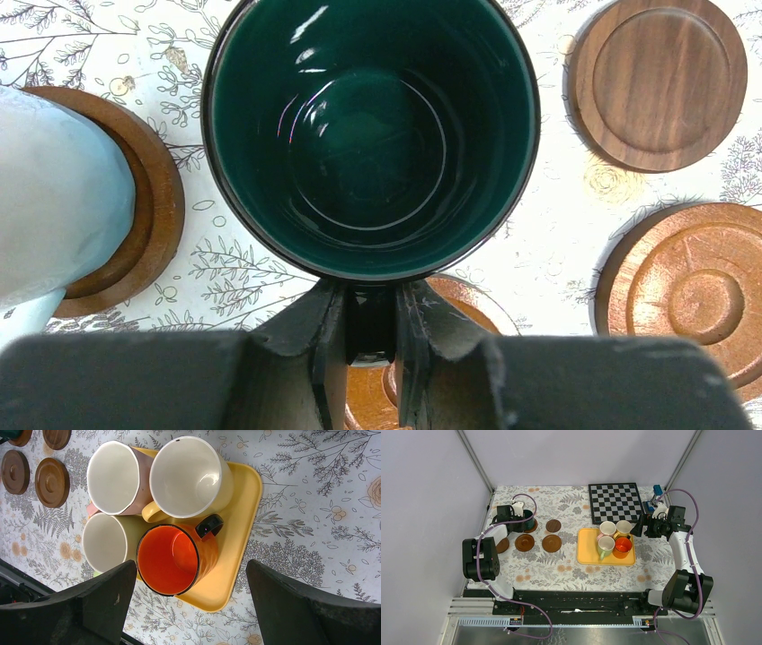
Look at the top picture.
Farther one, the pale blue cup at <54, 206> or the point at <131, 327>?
the point at <131, 327>
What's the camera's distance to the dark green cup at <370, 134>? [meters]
approx. 0.140 meters
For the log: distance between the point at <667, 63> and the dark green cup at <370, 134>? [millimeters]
approx. 161 millimeters
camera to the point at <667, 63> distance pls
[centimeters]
approx. 19.0 centimeters
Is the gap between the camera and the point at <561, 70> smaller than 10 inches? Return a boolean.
true
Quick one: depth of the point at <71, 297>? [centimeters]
approx. 18.4 centimeters
